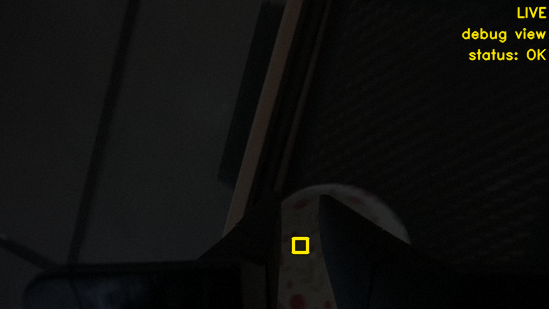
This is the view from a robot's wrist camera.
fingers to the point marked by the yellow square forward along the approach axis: 11cm
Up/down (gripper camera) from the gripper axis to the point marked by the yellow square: down
